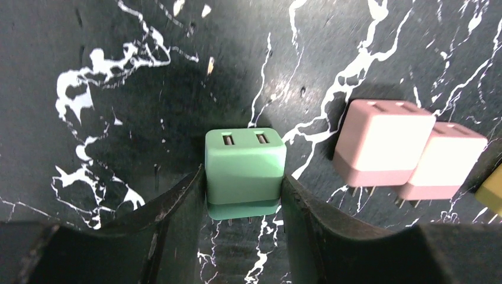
- If the image is turned a quarter turn counterclockwise, does the pink cube at [388, 125] end up higher or lower than the green plug?
= higher
- To stop the green plug from being pushed sideways into the pink cube at [388, 125], which side of the green plug should a stopper go on, right or left, as the camera sees it?
= right
